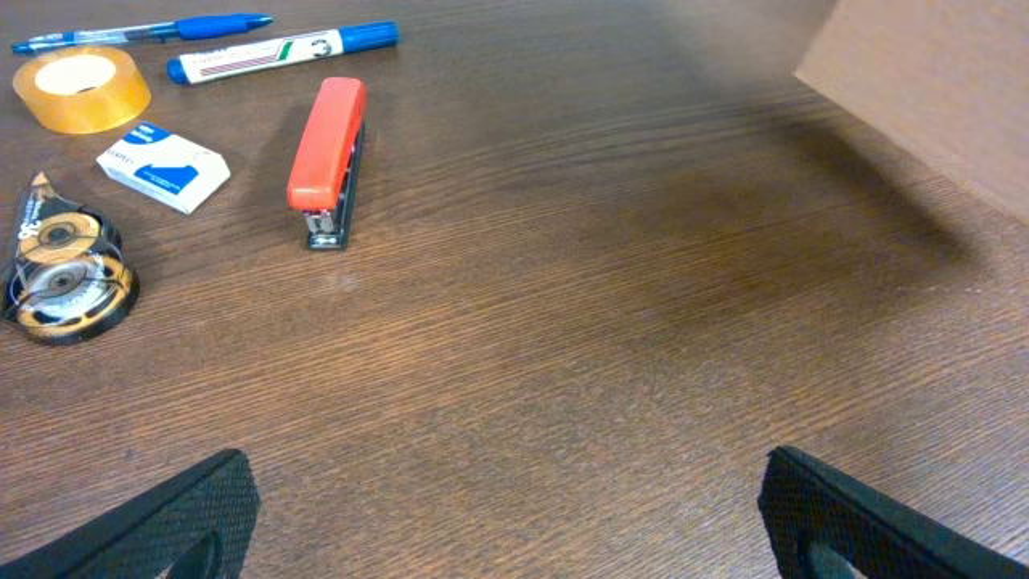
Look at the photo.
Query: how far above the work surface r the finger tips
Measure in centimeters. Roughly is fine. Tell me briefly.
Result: To bring its tips level with the work surface, the hand must descend 10 centimeters.
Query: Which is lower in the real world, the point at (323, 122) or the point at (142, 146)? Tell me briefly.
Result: Of the point at (323, 122) and the point at (142, 146), the point at (142, 146) is lower.
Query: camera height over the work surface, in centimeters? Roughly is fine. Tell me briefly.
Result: The lens's height over the work surface is 20 centimeters.
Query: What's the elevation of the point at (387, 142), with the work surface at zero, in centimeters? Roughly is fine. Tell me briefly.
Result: Relative to the work surface, the height of the point at (387, 142) is 0 centimeters.
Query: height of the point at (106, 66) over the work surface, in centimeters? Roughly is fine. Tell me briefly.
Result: The point at (106, 66) is 2 centimeters above the work surface.
